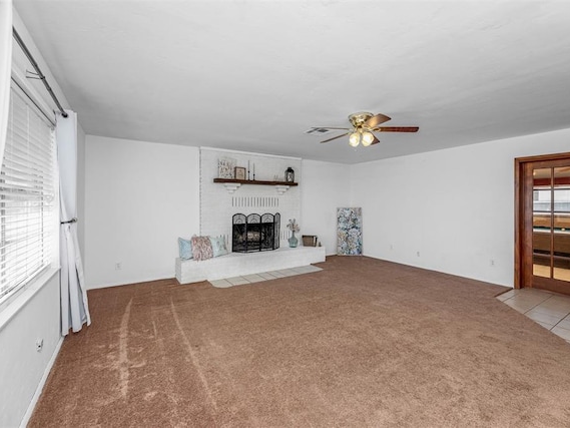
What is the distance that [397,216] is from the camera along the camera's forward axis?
6230mm

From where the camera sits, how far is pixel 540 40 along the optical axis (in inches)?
69.3

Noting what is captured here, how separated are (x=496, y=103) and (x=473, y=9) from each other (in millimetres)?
1817

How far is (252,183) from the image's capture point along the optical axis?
5778 mm

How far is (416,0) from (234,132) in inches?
126

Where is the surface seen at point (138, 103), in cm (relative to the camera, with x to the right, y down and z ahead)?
(-156, -118, 311)

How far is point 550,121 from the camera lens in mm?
3456

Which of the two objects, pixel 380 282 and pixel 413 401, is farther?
pixel 380 282

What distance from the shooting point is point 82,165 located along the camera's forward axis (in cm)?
432

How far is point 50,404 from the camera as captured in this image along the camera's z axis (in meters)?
1.98

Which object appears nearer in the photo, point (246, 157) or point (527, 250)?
point (527, 250)

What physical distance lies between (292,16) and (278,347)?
2600 mm

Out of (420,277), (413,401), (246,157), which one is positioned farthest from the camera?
(246,157)

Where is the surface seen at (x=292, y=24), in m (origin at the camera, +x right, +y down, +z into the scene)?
(0.05, -1.14, 1.69)

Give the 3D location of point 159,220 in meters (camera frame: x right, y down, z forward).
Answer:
(-2.18, 0.11, 5.06)

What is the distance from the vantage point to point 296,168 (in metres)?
6.51

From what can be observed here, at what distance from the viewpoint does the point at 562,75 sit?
7.28 ft

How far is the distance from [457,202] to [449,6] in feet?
14.3

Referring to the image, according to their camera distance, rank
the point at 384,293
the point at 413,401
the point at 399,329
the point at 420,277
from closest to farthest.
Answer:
the point at 413,401 → the point at 399,329 → the point at 384,293 → the point at 420,277

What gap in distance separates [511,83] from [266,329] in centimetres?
331

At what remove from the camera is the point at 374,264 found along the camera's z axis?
6077mm

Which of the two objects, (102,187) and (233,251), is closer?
(102,187)

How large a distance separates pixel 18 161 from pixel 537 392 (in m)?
3.98
